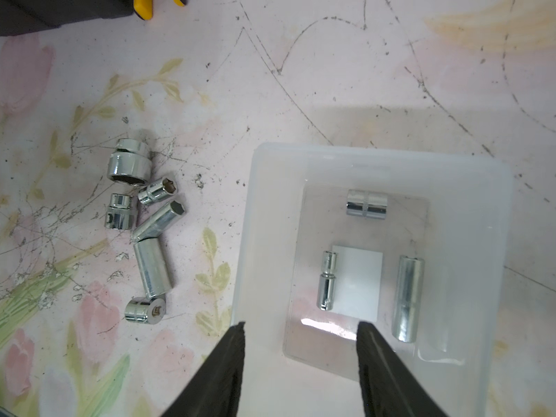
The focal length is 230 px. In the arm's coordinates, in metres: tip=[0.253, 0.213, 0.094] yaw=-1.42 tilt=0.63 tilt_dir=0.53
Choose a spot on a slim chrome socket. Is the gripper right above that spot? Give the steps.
Slim chrome socket: pixel (326, 287)
Where the gripper would land: (328, 290)
Error right in the image ≈ -0.002 m
Error up in the image ≈ 0.001 m
Image right, in the arm's axes = (cos(yaw), sin(yaw)) = (cos(-1.42), sin(-1.42)) = (0.150, -0.989)
Image up, in the arm's axes = (-sin(yaw), cos(yaw)) = (0.989, 0.150)
Move = error right × image right + error up × image up = -0.002 × (0.150, -0.989) + 0.001 × (0.989, 0.150) = (0.001, 0.002) m
Target = tip + move = (0.253, 0.213) + (0.001, 0.002) = (0.254, 0.215) m
Distance to move = √(0.001² + 0.002²) = 0.002 m
Lined up (within 0.02 m)? 0.002 < 0.02, so yes
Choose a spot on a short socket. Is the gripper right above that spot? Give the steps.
Short socket: pixel (161, 188)
Where the gripper would land: (328, 290)
Error right in the image ≈ -0.144 m
Error up in the image ≈ 0.073 m
Image right, in the arm's axes = (cos(yaw), sin(yaw)) = (cos(-1.42), sin(-1.42)) = (0.150, -0.989)
Image up, in the arm's axes = (-sin(yaw), cos(yaw)) = (0.989, 0.150)
Move = error right × image right + error up × image up = -0.144 × (0.150, -0.989) + 0.073 × (0.989, 0.150) = (0.051, 0.153) m
Target = tip + move = (0.253, 0.213) + (0.051, 0.153) = (0.304, 0.366) m
Distance to move = √(0.051² + 0.153²) = 0.161 m
Lined up (within 0.02 m)? 0.161 ≥ 0.02, so no
